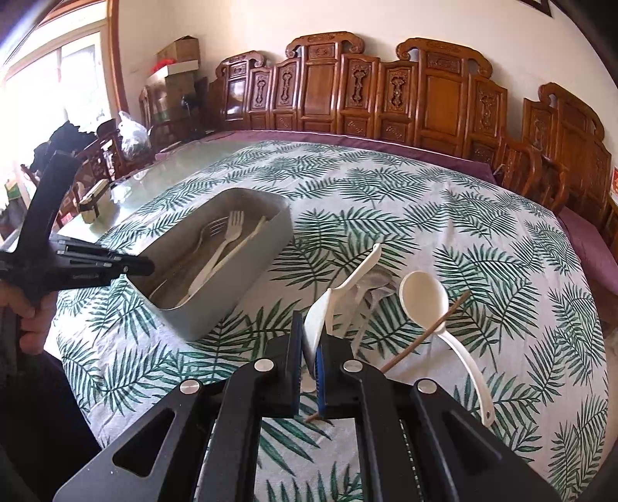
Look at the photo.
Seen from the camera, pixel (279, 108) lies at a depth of 132.0 centimeters.
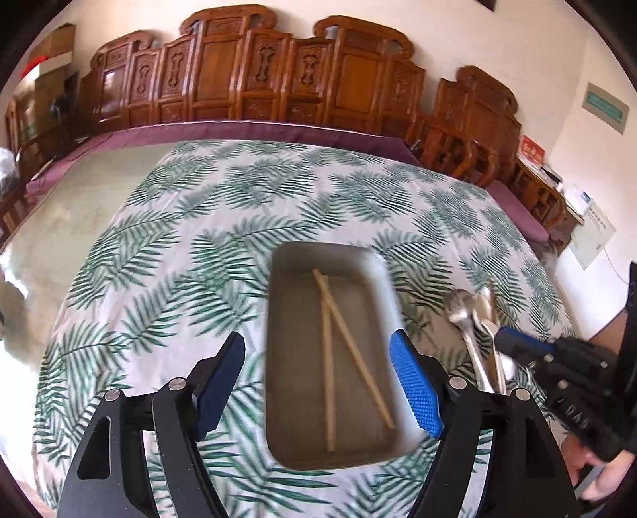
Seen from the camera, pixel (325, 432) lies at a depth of 18.3 centimeters.
